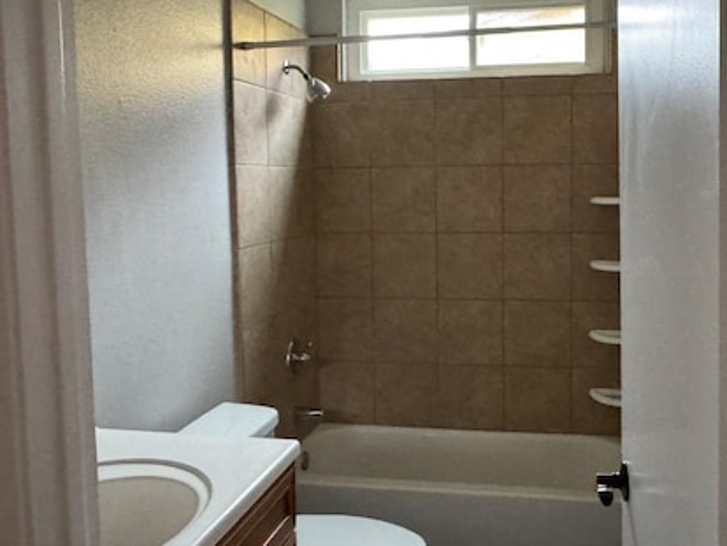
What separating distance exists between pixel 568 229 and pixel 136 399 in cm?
195

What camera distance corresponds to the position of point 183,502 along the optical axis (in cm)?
147

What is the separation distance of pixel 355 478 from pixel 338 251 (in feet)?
3.43

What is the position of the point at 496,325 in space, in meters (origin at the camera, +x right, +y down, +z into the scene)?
(0.61, 0.24, 3.26)

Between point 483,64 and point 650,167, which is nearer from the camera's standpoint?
point 650,167

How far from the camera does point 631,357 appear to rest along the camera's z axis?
135cm

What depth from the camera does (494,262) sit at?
3.22 metres

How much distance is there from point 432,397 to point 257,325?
3.34 ft

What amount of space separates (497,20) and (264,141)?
4.02 ft

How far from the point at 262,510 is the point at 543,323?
1.99 meters

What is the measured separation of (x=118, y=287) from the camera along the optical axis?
1.92 meters

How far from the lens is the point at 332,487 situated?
2841 mm

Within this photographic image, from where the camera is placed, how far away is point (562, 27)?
7.44 ft

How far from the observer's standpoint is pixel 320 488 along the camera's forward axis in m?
2.85

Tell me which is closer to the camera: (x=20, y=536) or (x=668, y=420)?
(x=20, y=536)

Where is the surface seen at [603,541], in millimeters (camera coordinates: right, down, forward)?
(866, 965, 2565)

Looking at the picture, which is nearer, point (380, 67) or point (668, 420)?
point (668, 420)

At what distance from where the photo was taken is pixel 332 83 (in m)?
3.30

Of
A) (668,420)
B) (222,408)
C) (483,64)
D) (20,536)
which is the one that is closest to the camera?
(20,536)

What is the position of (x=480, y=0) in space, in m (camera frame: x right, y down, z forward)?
(0.53, -1.24, 3.14)

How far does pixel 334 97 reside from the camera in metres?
3.29

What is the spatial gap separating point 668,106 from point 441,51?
7.86 feet

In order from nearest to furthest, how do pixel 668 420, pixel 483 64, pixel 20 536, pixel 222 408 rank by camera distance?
pixel 20 536, pixel 668 420, pixel 222 408, pixel 483 64
